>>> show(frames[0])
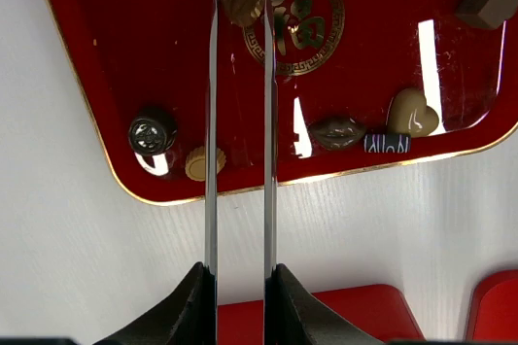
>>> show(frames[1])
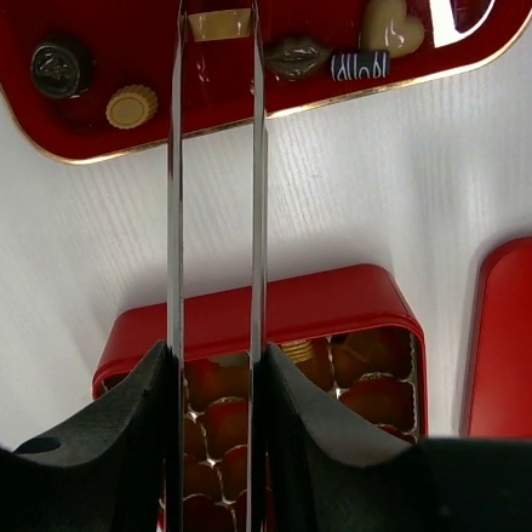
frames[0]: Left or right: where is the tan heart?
right
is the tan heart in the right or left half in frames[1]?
right
